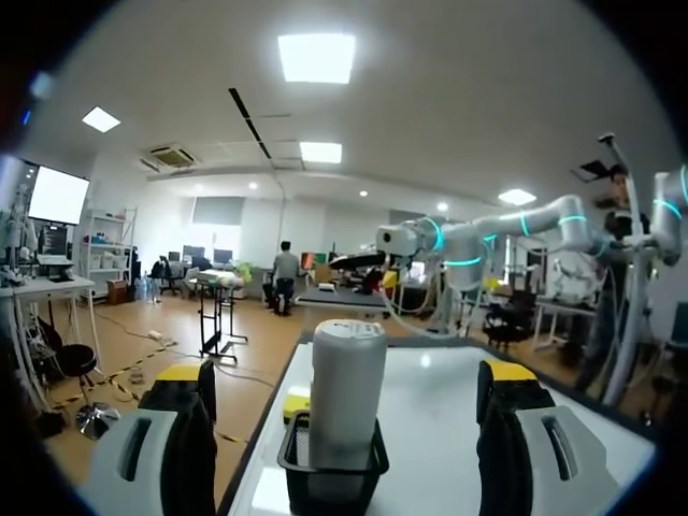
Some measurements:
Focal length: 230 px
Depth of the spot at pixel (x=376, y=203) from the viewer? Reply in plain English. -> 5.00 m or so.
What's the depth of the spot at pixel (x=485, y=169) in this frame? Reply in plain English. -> It's 2.82 m away.
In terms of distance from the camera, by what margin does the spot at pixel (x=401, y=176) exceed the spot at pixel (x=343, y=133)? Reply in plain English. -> About 1.17 m further away.
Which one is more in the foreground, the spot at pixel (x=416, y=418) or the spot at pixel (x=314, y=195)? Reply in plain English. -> Pretty sure it's the spot at pixel (x=416, y=418).
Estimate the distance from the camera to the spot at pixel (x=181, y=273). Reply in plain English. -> Roughly 4.08 m.
